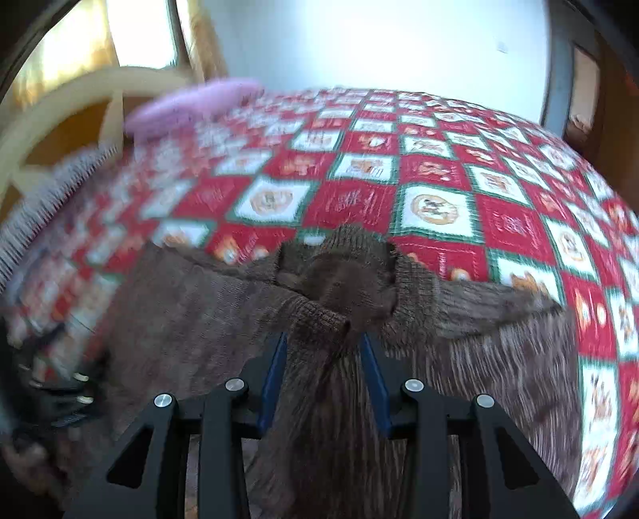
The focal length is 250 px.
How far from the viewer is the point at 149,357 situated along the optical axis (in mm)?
158

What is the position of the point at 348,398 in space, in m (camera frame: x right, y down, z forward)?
(0.016, 0.071, 0.129)

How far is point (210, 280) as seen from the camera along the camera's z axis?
20.2 centimetres

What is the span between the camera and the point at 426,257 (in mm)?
199

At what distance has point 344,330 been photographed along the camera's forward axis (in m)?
0.15

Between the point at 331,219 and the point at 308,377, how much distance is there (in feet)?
0.54

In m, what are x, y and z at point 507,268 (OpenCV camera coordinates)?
(0.168, -0.006, 0.175)

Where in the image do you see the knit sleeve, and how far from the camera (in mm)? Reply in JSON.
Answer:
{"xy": [320, 399], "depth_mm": 130}

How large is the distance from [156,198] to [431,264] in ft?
1.40

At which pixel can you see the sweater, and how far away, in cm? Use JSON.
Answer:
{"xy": [499, 359], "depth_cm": 12.2}

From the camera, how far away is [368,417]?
120mm

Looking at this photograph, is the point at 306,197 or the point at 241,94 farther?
the point at 241,94

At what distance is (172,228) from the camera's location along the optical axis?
0.904 ft

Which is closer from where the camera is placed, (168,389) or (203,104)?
(168,389)

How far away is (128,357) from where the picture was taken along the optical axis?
158 millimetres

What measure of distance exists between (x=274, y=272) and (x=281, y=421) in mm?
116

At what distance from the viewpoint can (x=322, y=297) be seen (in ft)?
0.56

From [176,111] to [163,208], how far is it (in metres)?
0.67

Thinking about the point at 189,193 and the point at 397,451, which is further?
the point at 189,193
